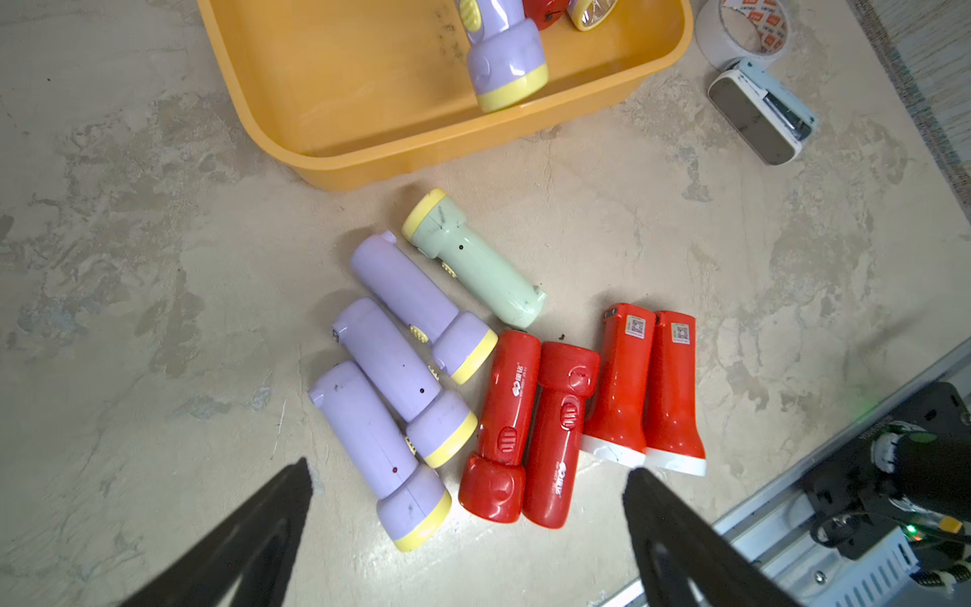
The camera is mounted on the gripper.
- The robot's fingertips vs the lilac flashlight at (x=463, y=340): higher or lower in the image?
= Lower.
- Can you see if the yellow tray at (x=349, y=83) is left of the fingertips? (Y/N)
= Y.
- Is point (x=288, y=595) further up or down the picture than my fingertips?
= Down.
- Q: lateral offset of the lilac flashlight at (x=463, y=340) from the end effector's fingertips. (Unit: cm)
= 0.6 to the left
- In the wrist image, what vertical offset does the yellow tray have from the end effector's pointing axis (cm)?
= 10.8 up
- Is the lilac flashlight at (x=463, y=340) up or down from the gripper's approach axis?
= down
